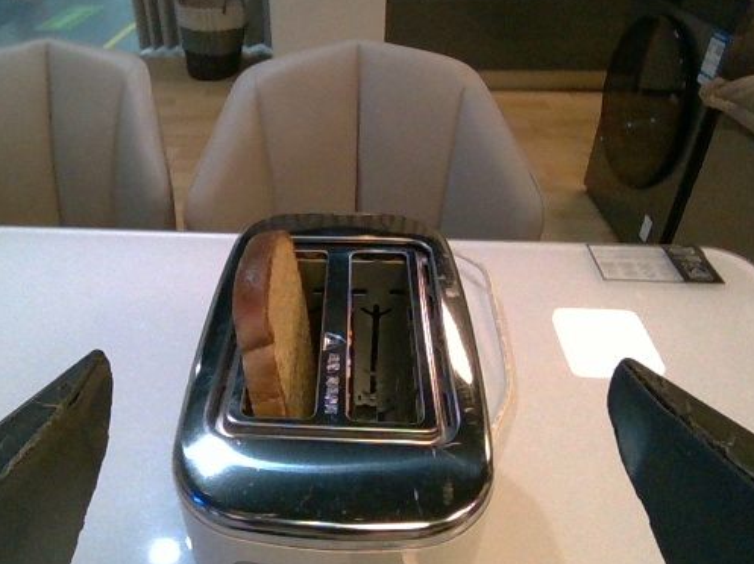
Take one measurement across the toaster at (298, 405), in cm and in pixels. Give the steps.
Real size ≈ 15.1 cm
Edges: (184, 405), (484, 405)
Size in the image = 484 - 184 = 300 px
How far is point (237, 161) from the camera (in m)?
0.86
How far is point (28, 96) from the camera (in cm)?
96.6
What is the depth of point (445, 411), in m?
0.30
